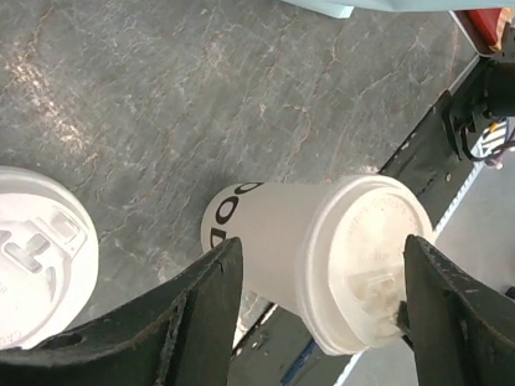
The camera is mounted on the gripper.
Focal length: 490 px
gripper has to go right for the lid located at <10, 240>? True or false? false
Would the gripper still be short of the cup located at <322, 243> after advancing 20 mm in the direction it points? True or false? true
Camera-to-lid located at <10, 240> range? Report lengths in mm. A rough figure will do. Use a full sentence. In camera coordinates, the lid located at <10, 240> has a depth of 209 mm.
